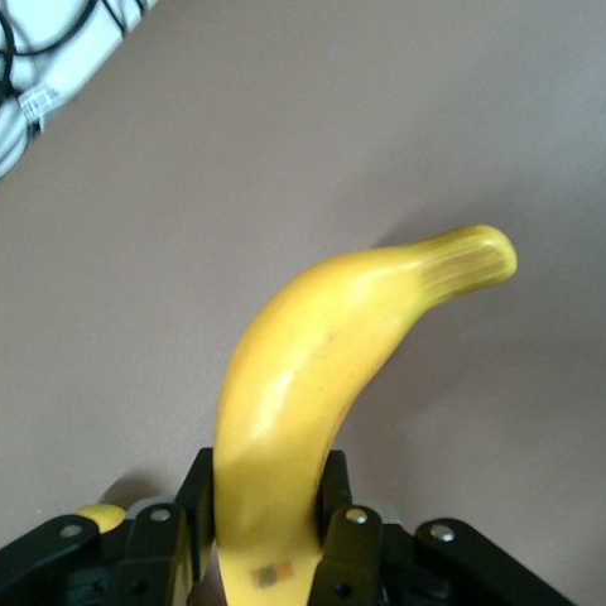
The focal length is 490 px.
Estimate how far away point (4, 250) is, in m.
0.264
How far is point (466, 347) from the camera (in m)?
0.214
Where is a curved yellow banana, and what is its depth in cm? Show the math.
Position in the image: (320, 340)
Edge pixels: (219, 556), (416, 243)
Span in pixels = √((416 - 219)² + (556 - 243)²) = 370 px
Physical span ≈ 10.3 cm
Distance from the camera = focal length · physical span / span in pixels = 490 · 10.3 / 370 = 13.6 cm
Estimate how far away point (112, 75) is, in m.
0.250
